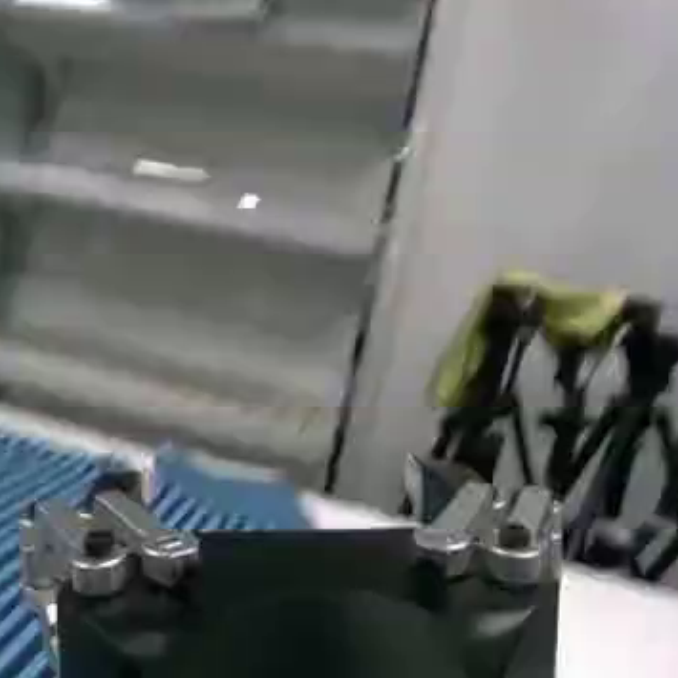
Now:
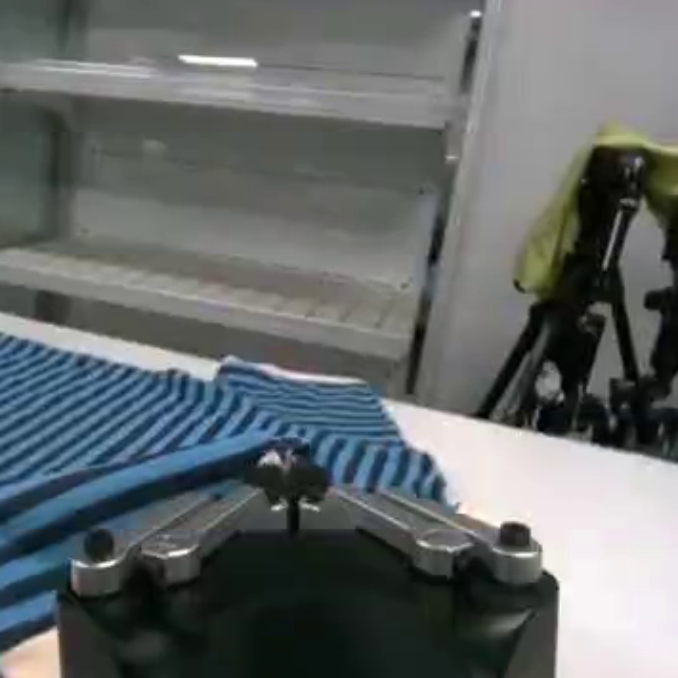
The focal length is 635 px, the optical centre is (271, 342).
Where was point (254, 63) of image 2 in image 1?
[204, 181]
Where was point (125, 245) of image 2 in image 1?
[64, 336]
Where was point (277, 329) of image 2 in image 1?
[207, 426]
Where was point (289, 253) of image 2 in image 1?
[223, 355]
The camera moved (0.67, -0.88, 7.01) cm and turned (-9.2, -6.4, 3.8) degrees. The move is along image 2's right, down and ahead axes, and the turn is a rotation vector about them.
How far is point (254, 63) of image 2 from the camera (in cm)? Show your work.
Same point in image 1: (204, 181)
Lens distortion: small
Corrected for the turn = (204, 181) rotated by (9.2, 6.4, -3.8) degrees = (259, 71)
Shift in y = 71 - 63 = 8 px, too small to triangulate
Depth ≈ 137.3 cm
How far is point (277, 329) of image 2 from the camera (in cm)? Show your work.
Same point in image 1: (207, 426)
Lens distortion: small
Corrected for the turn = (207, 426) rotated by (9.2, 6.4, -3.8) degrees = (281, 325)
Shift in x = 281 - 277 = 4 px, too small to triangulate
Depth ≈ 106.9 cm
